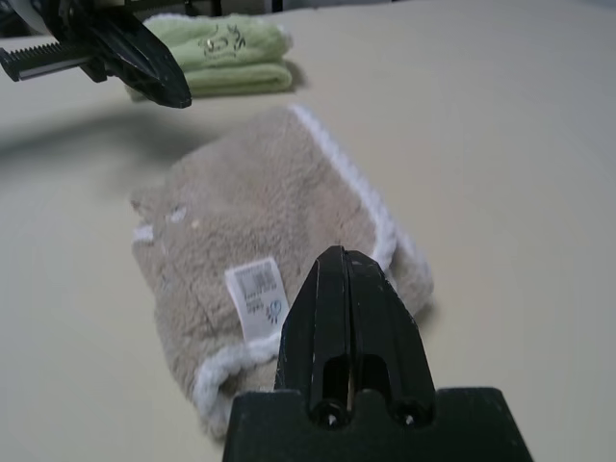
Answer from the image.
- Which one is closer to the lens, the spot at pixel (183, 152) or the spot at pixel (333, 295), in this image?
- the spot at pixel (333, 295)
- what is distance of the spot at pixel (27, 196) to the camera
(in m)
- 0.266 meters
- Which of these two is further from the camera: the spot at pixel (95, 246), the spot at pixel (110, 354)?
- the spot at pixel (95, 246)
